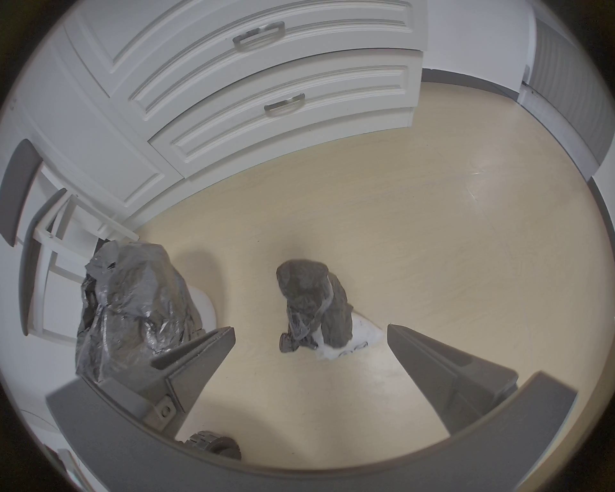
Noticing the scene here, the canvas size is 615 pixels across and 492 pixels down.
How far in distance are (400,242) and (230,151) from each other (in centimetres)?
52.2

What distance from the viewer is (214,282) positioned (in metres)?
0.372

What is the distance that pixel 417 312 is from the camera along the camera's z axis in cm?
24.8

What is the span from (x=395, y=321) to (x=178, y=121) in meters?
0.677

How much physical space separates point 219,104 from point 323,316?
50.5 centimetres

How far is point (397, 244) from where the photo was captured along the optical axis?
1.006ft

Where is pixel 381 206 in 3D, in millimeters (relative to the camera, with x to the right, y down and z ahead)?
(166, -90, 349)

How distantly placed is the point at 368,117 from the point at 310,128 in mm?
184

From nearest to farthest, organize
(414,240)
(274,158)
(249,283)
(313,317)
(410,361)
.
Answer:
(410,361), (313,317), (414,240), (249,283), (274,158)

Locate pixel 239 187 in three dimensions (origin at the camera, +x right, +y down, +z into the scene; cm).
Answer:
(-21.8, -18.6, 49.0)

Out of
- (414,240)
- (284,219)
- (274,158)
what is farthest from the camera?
(274,158)

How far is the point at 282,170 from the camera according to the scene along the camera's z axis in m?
0.473

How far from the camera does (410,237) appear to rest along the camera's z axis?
306mm

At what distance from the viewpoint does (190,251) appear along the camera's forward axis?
17.16 inches

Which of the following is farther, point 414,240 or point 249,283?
point 249,283

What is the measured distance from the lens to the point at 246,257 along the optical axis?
37.8 centimetres

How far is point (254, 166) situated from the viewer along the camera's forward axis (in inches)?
20.34

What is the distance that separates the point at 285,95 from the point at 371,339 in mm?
546

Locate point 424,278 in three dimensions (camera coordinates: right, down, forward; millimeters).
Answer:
(220, 61, 268)

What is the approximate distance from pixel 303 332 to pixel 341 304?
80 mm

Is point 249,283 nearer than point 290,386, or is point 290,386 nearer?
point 290,386

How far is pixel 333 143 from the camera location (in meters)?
0.474

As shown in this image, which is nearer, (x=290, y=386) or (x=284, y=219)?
(x=290, y=386)
